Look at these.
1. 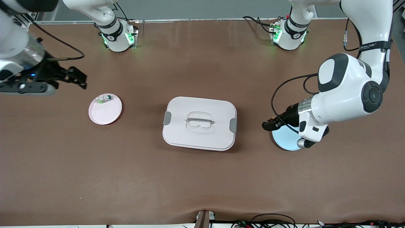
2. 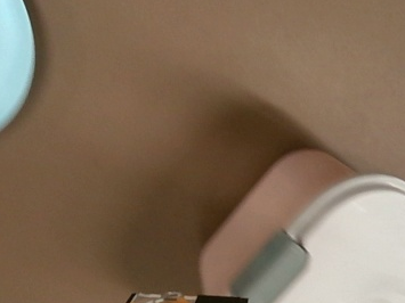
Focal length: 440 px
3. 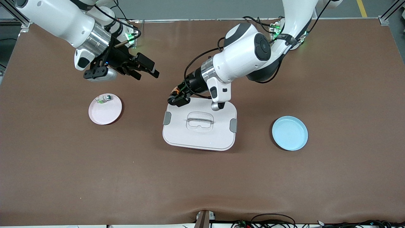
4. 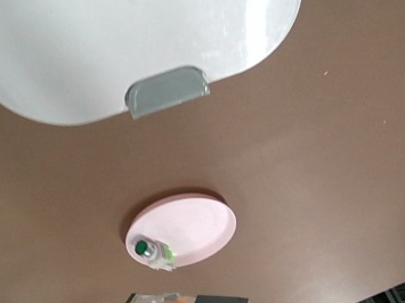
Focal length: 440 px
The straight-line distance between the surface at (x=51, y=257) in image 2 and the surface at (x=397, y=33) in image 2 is 42 cm.
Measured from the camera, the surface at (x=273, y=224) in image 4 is 79 cm away.
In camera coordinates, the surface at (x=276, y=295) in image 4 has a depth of 100 cm.
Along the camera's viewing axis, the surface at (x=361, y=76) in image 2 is 45 cm out.
